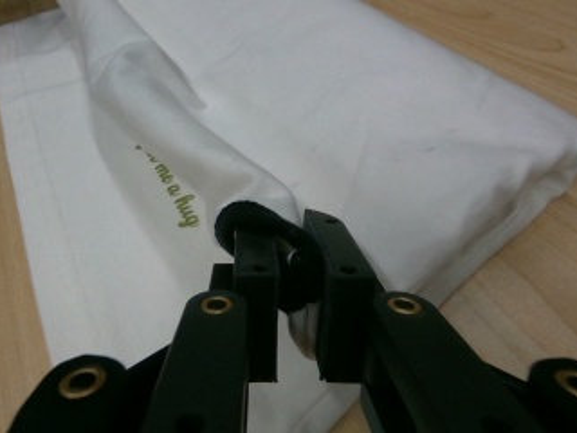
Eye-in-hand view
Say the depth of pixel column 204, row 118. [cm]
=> 18.3 cm
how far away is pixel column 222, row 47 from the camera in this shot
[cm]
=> 21.5 cm
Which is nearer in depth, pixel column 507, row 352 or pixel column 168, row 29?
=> Pixel column 507, row 352
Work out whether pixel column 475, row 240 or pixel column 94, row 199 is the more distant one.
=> Pixel column 94, row 199
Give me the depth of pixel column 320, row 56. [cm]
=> 19.7 cm
